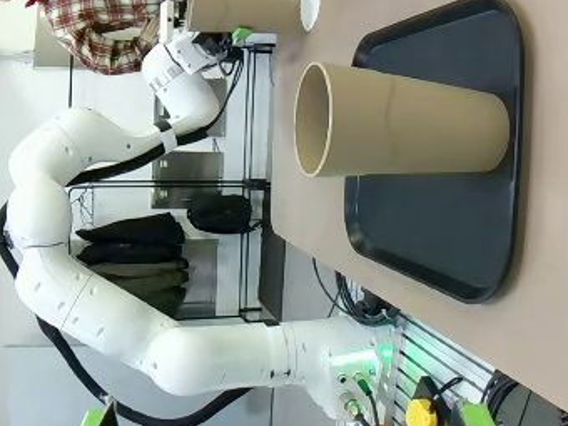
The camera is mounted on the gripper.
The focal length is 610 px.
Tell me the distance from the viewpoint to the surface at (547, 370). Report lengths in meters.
0.413 meters
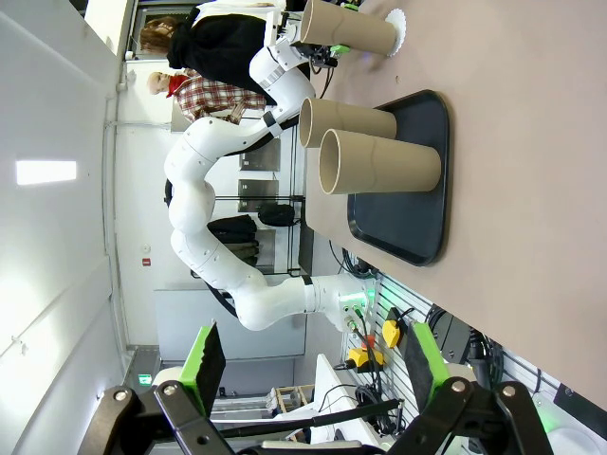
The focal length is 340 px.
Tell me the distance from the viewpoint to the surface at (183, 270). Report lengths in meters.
4.312 meters
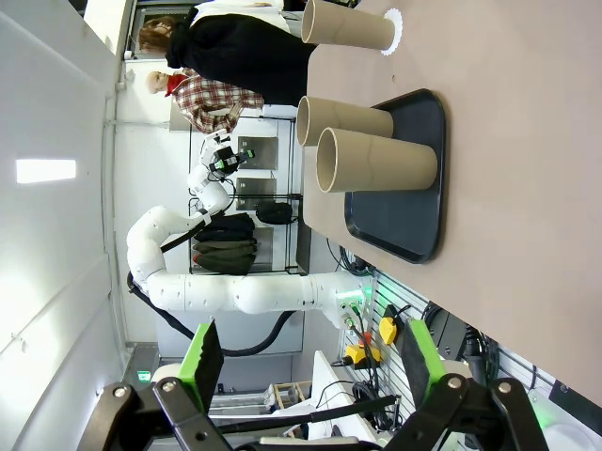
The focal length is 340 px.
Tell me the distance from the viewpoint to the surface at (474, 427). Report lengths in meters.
0.088 meters
